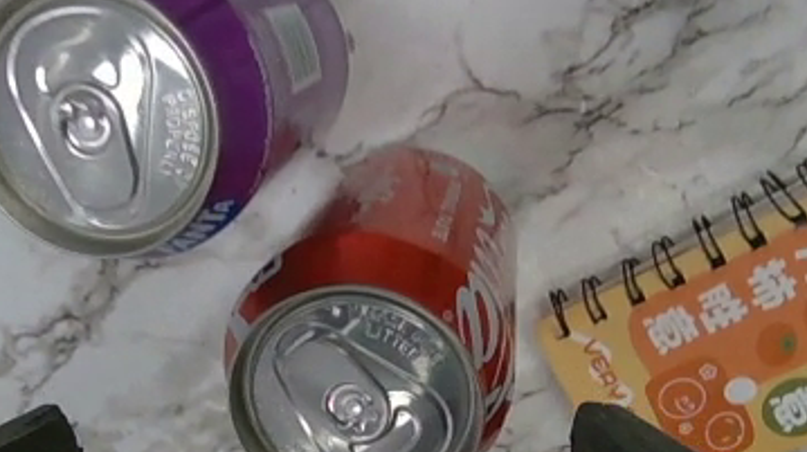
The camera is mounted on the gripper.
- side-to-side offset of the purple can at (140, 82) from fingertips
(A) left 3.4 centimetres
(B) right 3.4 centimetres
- (A) left 3.4 centimetres
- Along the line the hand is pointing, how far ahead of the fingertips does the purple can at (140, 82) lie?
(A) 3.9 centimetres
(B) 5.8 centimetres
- (B) 5.8 centimetres
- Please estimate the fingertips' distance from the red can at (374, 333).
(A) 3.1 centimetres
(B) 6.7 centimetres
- (A) 3.1 centimetres
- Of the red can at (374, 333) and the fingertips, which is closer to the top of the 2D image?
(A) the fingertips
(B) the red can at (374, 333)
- (B) the red can at (374, 333)
